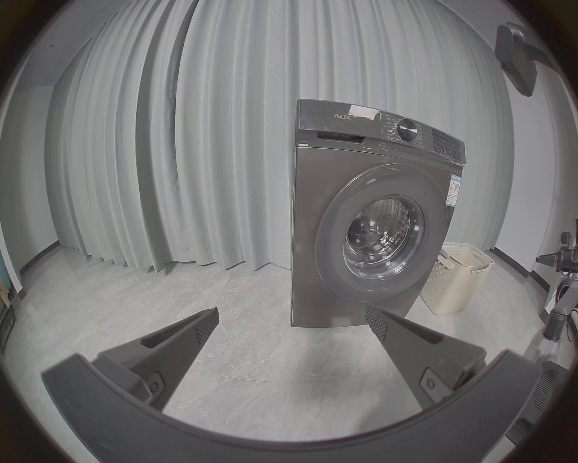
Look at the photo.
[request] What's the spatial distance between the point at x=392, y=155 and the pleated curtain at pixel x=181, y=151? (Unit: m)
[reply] around 1.021m
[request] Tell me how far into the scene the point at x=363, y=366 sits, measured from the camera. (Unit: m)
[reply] around 0.461m
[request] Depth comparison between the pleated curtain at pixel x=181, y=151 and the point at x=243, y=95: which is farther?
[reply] the pleated curtain at pixel x=181, y=151
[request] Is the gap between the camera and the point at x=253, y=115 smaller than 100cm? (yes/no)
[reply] yes
